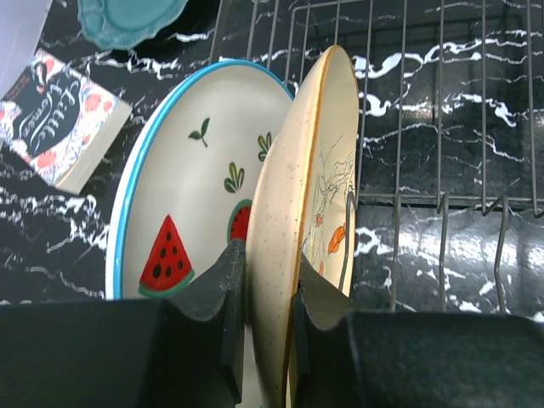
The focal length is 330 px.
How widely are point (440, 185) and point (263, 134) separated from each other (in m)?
0.167

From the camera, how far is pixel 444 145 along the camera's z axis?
0.280m

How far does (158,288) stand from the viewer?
0.419 feet

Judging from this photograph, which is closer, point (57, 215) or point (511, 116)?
point (511, 116)

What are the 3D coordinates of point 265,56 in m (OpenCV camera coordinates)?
(-0.008, -0.164, 0.360)

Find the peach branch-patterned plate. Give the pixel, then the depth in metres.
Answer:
(289, 213), 0.096 metres

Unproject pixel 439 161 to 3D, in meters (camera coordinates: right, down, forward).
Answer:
(0.138, -0.038, 0.275)

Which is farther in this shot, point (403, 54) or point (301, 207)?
point (403, 54)

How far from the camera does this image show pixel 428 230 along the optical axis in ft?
0.883

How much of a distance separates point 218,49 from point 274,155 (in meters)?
0.323

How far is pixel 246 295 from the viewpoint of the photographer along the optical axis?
0.110 metres

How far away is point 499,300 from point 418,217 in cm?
8.3

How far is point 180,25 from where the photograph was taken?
16.29 inches

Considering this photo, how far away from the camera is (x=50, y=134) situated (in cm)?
40.9

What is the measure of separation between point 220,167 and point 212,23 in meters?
0.312

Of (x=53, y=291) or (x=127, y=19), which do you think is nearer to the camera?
(x=53, y=291)

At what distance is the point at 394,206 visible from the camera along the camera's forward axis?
0.282 metres

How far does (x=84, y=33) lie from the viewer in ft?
1.435
